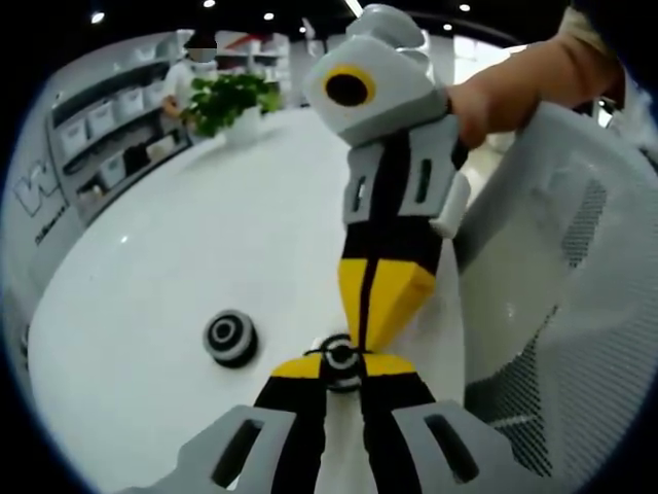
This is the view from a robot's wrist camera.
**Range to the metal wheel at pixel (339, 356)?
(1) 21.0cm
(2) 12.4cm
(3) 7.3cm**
(2)

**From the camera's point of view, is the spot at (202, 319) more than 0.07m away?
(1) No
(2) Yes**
(2)

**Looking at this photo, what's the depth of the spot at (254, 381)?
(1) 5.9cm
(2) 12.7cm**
(2)

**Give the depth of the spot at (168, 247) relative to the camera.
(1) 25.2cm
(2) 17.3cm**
(1)

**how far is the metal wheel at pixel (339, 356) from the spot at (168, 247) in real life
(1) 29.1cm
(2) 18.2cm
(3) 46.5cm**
(1)

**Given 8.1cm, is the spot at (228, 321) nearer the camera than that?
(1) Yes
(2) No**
(2)

